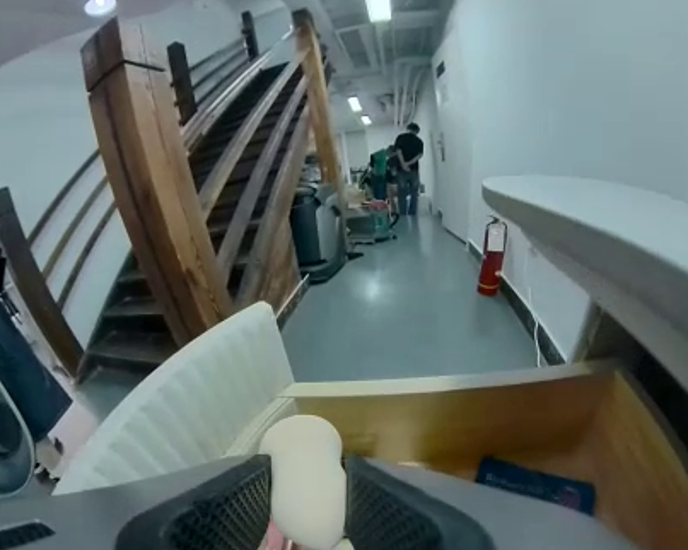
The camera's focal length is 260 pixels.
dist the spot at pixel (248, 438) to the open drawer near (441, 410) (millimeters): 144
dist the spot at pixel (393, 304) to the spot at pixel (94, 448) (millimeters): 1704
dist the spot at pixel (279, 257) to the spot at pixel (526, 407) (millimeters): 1510
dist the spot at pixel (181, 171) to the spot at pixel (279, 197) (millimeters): 998
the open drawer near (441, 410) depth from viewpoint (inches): 7
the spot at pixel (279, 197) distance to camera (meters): 1.60
